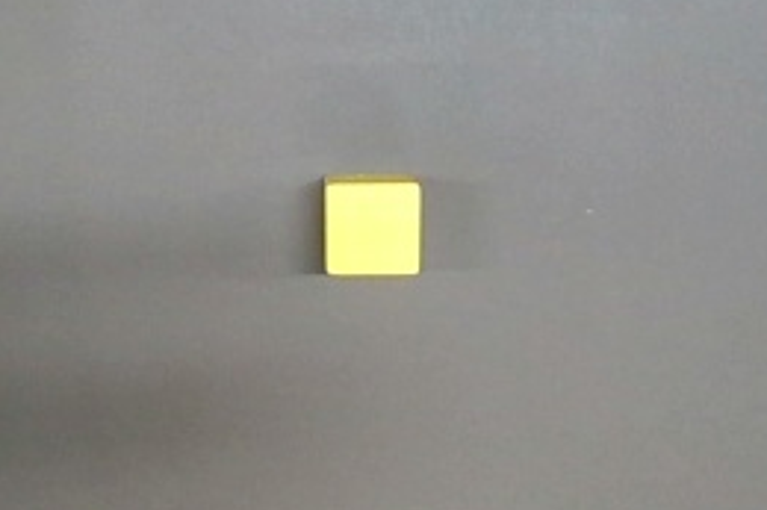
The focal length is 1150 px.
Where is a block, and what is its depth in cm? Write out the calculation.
Location: (376, 222)
Opposite edges: (320, 226), (423, 226)
Size in pixels = 423 - 320 = 103 px
True size ≈ 5.6 cm
Depth = focal length * true size / size in pixels = 1150 * 5.6 / 103 = 62.5 cm
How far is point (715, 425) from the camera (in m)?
0.685
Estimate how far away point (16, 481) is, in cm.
68.4
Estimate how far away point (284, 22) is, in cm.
64.6
